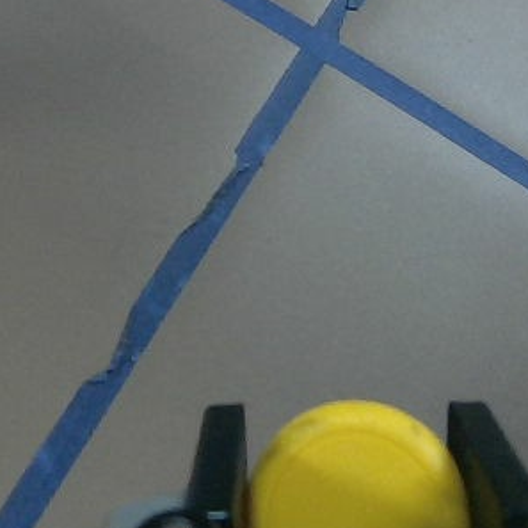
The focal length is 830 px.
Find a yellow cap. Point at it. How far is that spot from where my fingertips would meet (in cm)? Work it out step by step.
Where the fingertips would meet: at (346, 456), depth ≈ 16.0 cm
Yellow cap: at (358, 498), depth ≈ 13.2 cm
Ahead = object depth − fingertip depth = 13.2 − 16.0 = -2.8 cm
Right of the fingertips ≈ 0.0 cm
Down from the fingertips ≈ -0.3 cm
Total distance = √(ahead² + right² + down²) = √((-2.8)² + 0.0² + (-0.3)²) = 2.8 cm
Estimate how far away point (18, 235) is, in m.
0.248
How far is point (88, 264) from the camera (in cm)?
25.0
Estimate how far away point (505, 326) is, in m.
0.280
